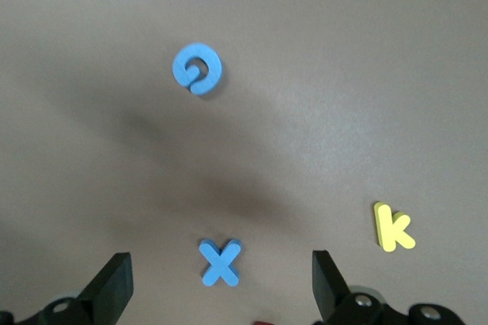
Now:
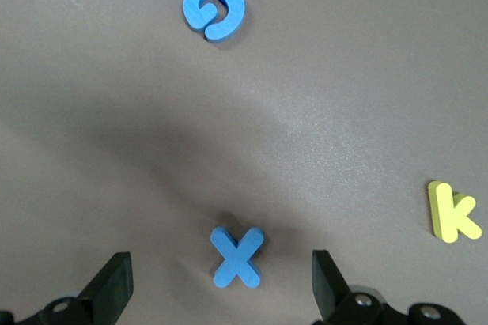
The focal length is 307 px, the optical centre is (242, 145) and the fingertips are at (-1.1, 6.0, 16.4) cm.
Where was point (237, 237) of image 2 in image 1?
[220, 247]
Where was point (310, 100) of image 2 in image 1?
[275, 138]
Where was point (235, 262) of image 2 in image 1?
[219, 266]
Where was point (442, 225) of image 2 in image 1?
[383, 238]
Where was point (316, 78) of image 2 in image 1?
[280, 122]
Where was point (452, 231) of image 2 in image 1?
[391, 242]
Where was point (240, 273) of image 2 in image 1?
[223, 275]
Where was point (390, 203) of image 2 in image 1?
[343, 219]
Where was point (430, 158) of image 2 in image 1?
[374, 184]
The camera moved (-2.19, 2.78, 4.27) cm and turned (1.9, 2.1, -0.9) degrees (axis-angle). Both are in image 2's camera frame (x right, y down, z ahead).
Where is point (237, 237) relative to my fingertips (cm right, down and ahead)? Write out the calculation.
Same point in image 1: (220, 247)
Lens distortion: small
Without the rotation = (220, 247) rotated by (-1.9, -2.1, 0.9) degrees = (207, 258)
Shift in x = 207 - 237 = -30 px
Pixels from centre = 207 - 242 = -35 px
Depth = (focal length * move right - pixels from centre * move ahead) / shift = (307 * (-2.19) - (-35) * 4.27) / (-30) = (-672.33 - (-149.45)) / (-30) = -522.88 / (-30) = 17.4 cm
Right of the camera = (x - centre x) * depth / focal length = (237 - 242) * 17.4 / 307 = -0.3 cm
Down from the camera = (y - centre y) * depth / focal length = (237 - 145) * 17.4 / 307 = 5.2 cm
Offset = (right, down, depth) - fingertips = (-0.3, 5.2, 17.4) - (-1.1, 6.0, 16.4) = (0.8, -0.8, 1.0) cm
Between the fingers? maybe
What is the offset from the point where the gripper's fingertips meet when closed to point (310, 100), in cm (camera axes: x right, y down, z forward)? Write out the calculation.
Same point in image 1: (275, 138)
Lens distortion: small
Without the rotation = (275, 138) rotated by (-1.9, -2.1, 0.9) degrees = (264, 149)
Shift in y = 149 - 100 = 49 px
Pixels from centre = 149 - 145 = 4 px
Depth = (focal length * move down - pixels from centre * move ahead) / shift = (307 * 2.78 - 4 * 4.27) / 49 = (853.46 - 17.08) / 49 = 836.38 / 49 = 17.1 cm
Right of the camera = (x - centre x) * depth / focal length = (310 - 242) * 17.1 / 307 = 3.8 cm
Down from the camera = (y - centre y) * depth / focal length = (100 - 145) * 17.1 / 307 = -2.5 cm
Offset = (right, down, depth) - fingertips = (3.8, -2.5, 17.1) - (-1.1, 6.0, 16.4) = (4.9, -8.5, 0.7) cm
Between the fingers? no
